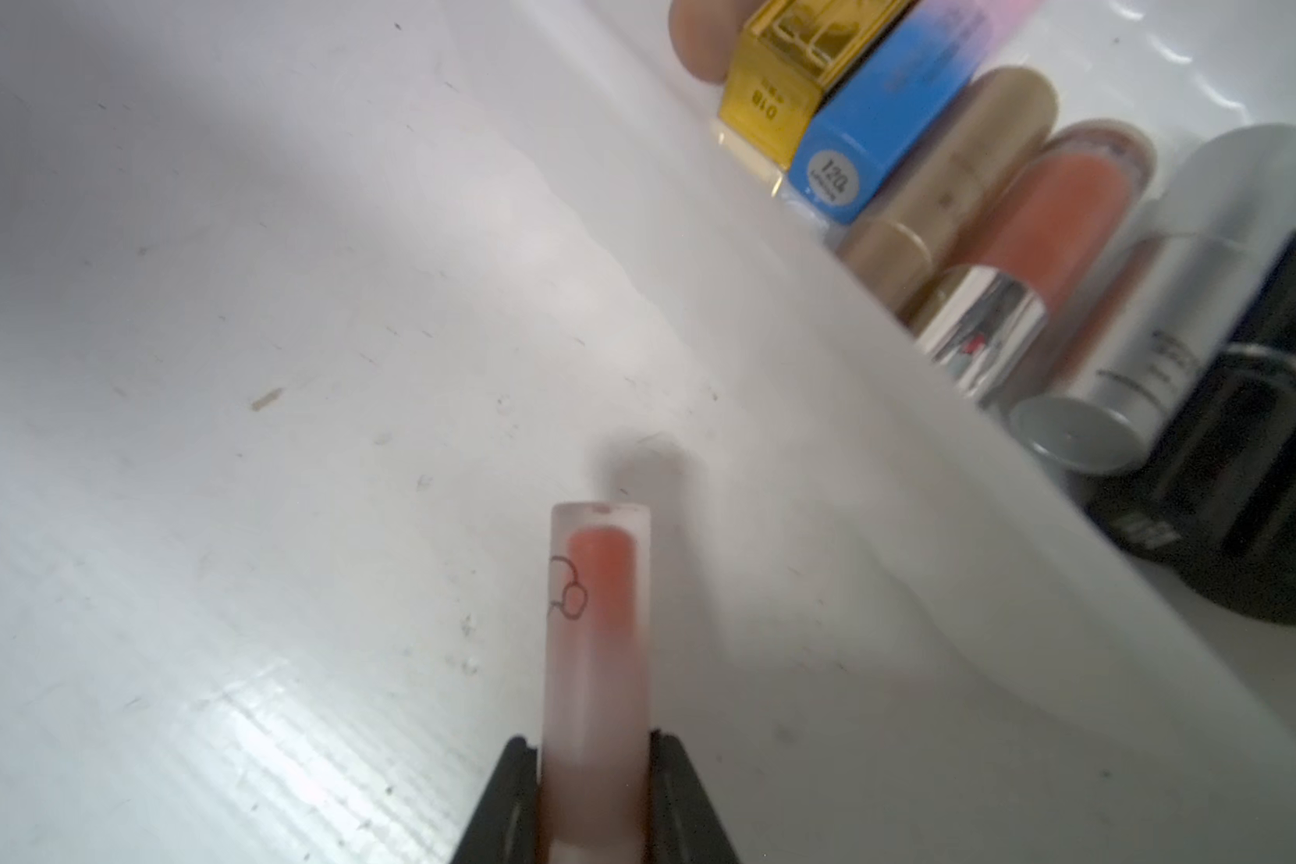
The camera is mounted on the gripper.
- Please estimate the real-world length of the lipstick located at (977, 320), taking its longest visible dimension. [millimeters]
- approx. 65 millimeters
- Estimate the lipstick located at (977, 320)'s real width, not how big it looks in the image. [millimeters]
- approx. 23 millimeters
